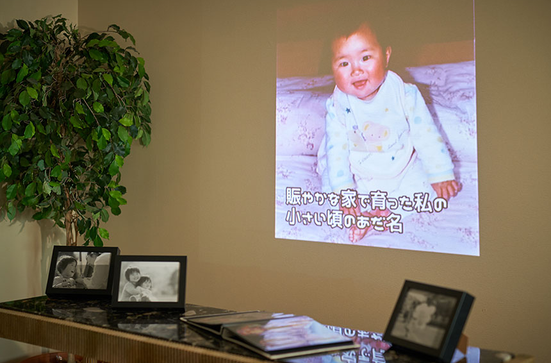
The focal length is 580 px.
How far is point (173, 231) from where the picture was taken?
3562 mm

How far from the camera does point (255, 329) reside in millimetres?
1704

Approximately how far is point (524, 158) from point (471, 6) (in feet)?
2.36

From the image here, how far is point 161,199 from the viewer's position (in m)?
3.60

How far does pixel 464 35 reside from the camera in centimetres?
263

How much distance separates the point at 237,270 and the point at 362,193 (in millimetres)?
891

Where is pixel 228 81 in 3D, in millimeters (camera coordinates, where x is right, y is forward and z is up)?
(-271, 3348, 572)

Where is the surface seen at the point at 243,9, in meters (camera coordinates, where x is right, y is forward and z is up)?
(-0.18, 3.30, 0.97)

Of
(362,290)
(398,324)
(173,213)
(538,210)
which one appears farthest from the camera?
(173,213)

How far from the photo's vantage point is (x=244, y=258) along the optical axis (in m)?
3.29

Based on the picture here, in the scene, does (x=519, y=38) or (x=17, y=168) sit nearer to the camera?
(x=519, y=38)

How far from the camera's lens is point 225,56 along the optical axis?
336 centimetres

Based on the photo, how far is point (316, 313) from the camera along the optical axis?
3.05m

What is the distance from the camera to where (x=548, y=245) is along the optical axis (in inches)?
95.7

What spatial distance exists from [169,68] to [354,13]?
1.24 meters

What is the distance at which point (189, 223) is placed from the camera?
3500mm

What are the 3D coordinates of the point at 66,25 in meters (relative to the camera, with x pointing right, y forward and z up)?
(-1.35, 3.75, 1.00)

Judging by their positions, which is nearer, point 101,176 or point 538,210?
point 538,210

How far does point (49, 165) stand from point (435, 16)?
2.10 metres

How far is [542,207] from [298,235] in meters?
1.21

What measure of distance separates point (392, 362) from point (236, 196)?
1921 millimetres

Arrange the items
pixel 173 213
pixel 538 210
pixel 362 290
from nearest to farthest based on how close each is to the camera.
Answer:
pixel 538 210 < pixel 362 290 < pixel 173 213
